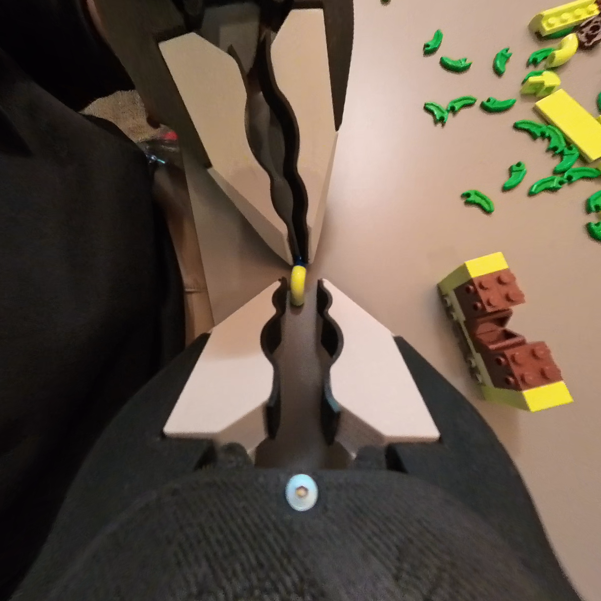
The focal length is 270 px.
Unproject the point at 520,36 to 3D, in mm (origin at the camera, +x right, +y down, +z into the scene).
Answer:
(144, -172, 178)

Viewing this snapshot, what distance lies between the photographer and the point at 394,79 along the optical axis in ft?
0.600

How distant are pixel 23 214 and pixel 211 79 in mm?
100

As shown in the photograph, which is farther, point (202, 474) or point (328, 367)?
point (328, 367)

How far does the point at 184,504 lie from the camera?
4.8 cm

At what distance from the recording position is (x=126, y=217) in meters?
0.144

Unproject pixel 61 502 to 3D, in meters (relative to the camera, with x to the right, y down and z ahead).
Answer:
(-0.105, 0.089, 0.118)

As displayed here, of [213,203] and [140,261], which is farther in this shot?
[213,203]

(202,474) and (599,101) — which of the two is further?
(599,101)

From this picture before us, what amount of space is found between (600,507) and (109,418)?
0.748 ft

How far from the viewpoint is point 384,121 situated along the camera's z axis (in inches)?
6.95

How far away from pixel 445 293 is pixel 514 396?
2.21 inches

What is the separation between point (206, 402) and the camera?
0.231 ft

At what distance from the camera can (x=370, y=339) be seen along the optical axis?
0.300ft

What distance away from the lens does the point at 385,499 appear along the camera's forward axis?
4.8 centimetres

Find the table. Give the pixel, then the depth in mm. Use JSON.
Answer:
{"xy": [399, 199], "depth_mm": 163}

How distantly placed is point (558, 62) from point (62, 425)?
0.326 metres

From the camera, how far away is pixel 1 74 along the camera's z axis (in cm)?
14.7
